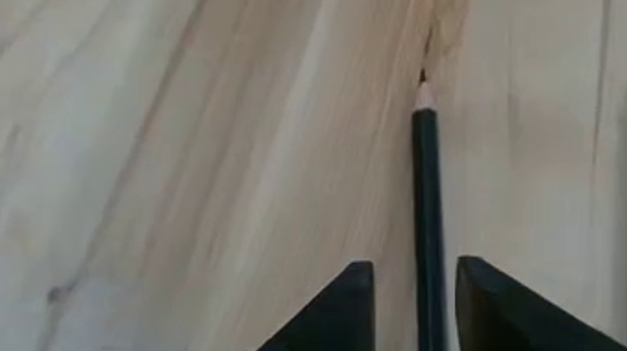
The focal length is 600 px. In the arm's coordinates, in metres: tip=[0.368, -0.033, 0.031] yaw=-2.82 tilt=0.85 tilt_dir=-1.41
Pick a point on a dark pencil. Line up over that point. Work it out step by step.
Dark pencil: pixel (428, 287)
Where the gripper would land: (375, 330)
Gap right in the image ≈ 0.013 m
Gap up in the image ≈ 0.010 m
Image right, in the arm's axes = (cos(yaw), sin(yaw)) = (cos(-2.82), sin(-2.82)) = (-0.949, -0.316)
Image up, in the arm's axes = (-sin(yaw), cos(yaw)) = (0.316, -0.949)
Move = gap right * image right + gap up * image up = 0.013 * (-0.949, -0.316) + 0.010 * (0.316, -0.949) = (-0.009, -0.014) m
New position = tip + move = (0.368, -0.033) + (-0.009, -0.014) = (0.359, -0.047) m
Distance to move = sqrt((-0.009)^2 + (-0.014)^2) = 0.017 m
Already lined up (within 0.02 m)? 0.017 < 0.02, so yes
